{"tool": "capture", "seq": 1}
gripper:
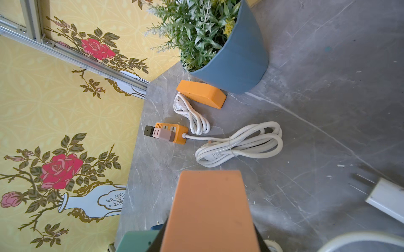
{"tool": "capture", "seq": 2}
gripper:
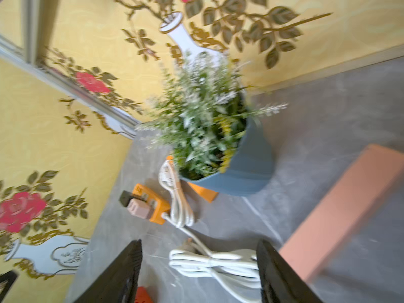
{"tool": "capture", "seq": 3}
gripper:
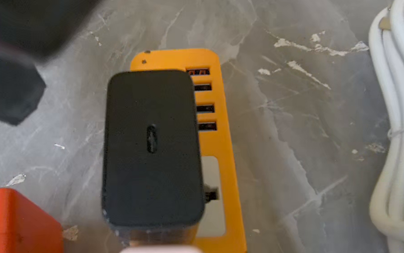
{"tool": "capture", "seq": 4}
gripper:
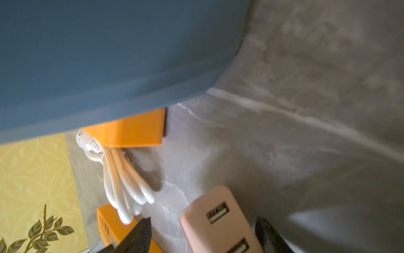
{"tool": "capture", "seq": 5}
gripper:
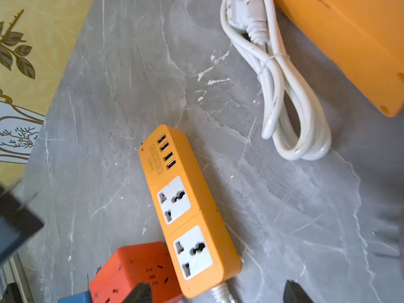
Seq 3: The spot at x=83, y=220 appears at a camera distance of 15.1cm.
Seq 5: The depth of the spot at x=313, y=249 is 17.0cm.
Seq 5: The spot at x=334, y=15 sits 15.1cm from the camera.
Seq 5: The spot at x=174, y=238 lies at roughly 20.9cm from the camera.
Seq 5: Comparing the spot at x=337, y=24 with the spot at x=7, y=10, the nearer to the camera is the spot at x=337, y=24.
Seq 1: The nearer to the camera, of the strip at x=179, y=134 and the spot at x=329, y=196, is the spot at x=329, y=196.
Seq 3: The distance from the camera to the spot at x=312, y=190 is 17.4cm.
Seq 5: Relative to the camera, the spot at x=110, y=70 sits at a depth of 38.8cm.
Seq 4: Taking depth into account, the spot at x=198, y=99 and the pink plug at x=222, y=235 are 8.4cm apart.
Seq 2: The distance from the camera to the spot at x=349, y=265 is 19.2cm.
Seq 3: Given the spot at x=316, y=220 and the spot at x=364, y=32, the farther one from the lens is the spot at x=364, y=32.
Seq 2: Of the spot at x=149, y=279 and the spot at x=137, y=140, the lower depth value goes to the spot at x=149, y=279.
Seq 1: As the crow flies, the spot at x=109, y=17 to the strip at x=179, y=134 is 40.0cm.
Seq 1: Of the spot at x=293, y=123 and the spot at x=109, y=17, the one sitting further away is the spot at x=109, y=17.
